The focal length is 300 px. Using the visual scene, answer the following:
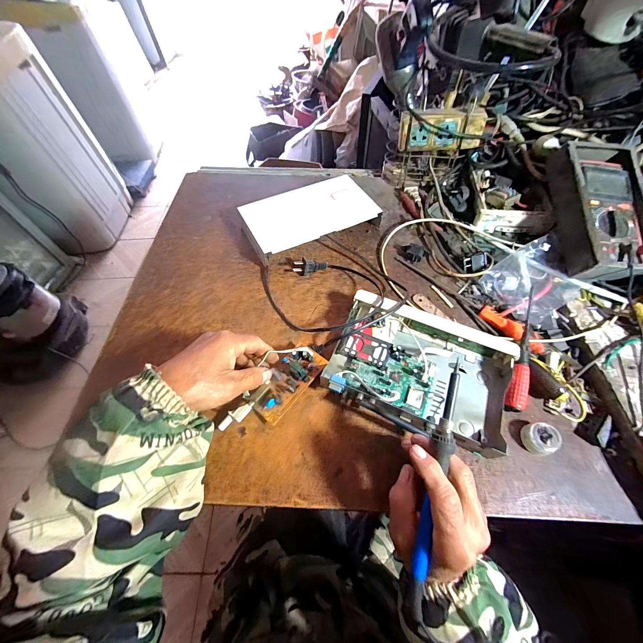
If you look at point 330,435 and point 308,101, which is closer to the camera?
point 330,435

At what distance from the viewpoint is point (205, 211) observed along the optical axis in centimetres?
56.6

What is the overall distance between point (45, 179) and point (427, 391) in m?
1.857

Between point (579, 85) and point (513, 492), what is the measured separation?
0.829 metres

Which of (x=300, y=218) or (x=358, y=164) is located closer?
(x=300, y=218)

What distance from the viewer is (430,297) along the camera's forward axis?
18.38 inches

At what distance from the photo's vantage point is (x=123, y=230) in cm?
173.5

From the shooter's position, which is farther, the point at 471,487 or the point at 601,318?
the point at 601,318

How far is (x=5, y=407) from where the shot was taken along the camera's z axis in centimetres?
115.1

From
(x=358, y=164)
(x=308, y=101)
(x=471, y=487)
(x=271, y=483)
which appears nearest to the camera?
(x=471, y=487)

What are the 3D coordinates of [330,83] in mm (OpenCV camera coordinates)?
(59, -1558, 1941)

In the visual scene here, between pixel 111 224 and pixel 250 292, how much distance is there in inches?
66.38

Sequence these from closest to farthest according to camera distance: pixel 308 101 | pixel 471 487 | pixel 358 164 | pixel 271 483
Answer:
pixel 471 487 → pixel 271 483 → pixel 358 164 → pixel 308 101

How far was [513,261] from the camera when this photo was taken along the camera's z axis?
0.473 metres

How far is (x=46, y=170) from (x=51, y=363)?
86.9 cm

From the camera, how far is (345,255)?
1.675ft

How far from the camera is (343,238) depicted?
533mm

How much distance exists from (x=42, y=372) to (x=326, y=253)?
4.572 ft

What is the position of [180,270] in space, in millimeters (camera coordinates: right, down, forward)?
(-231, -83, 485)

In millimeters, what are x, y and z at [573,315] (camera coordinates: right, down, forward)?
(360, -9, 423)

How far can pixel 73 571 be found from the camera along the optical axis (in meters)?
0.233

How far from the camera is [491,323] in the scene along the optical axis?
16.84 inches

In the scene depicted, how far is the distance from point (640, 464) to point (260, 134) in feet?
7.681
